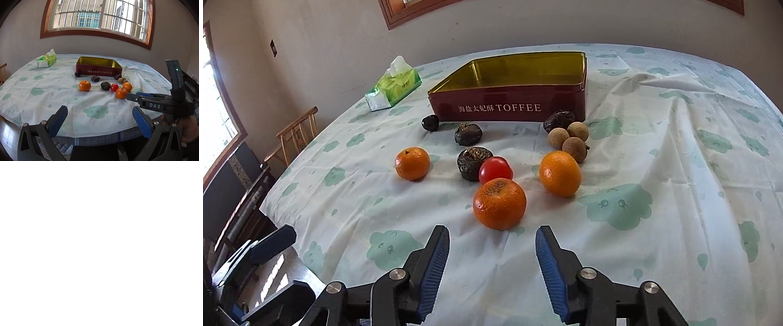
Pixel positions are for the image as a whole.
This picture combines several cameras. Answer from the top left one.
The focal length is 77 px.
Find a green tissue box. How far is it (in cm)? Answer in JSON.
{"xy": [47, 60], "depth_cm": 37.4}
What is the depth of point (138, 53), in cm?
90.8
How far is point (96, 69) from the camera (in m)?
0.360
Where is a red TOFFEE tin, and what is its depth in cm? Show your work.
Pixel: (99, 71)
Endpoints: (76, 65), (122, 68)
Apparent span = sqrt((122 - 76)^2 + (68 - 65)^2) = 46 px
Physical span ≈ 22.6 cm
Depth = focal length * physical span / apparent span = 77 * 22.6 / 46 = 37.8 cm
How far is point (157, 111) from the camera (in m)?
0.100
